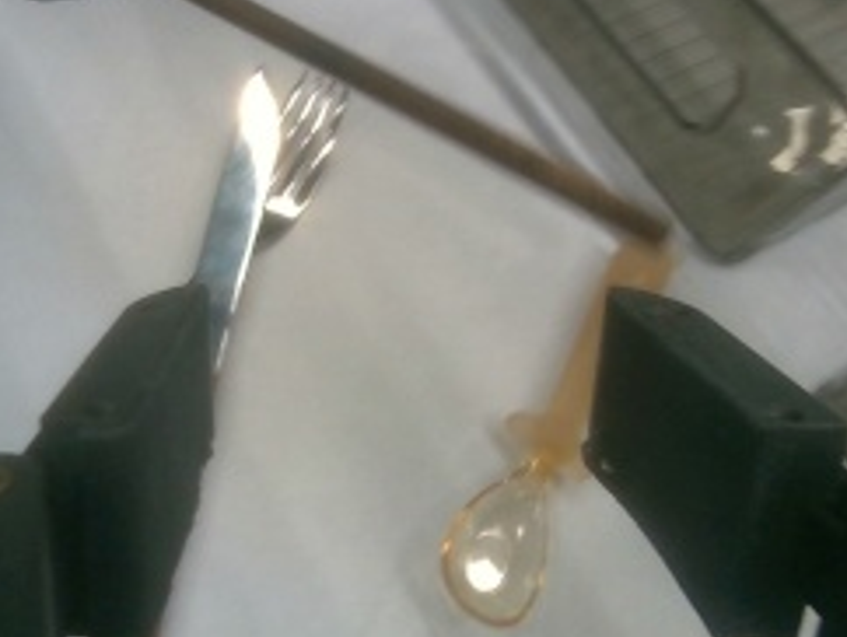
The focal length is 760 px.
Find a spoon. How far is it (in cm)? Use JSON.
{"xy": [491, 551], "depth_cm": 20.5}
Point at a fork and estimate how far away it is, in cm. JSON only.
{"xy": [313, 110], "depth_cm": 26.3}
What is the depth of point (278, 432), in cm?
21.5
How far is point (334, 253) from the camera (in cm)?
24.1
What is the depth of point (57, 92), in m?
0.258
